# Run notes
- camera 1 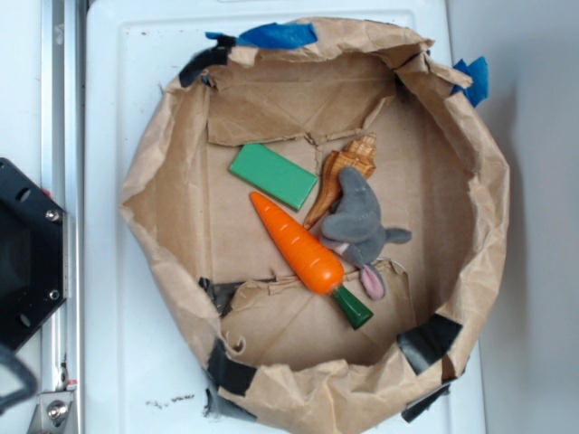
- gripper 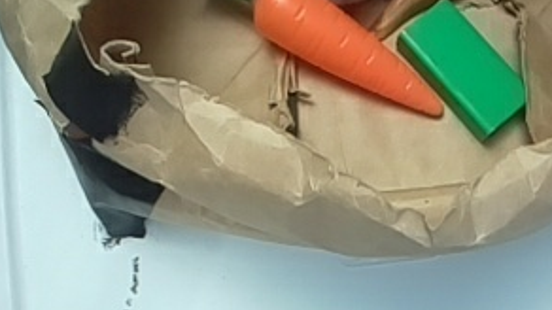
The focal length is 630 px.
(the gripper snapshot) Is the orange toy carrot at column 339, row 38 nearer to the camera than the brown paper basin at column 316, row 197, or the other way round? The brown paper basin
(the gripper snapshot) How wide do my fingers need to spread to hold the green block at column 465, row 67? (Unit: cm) 3 cm
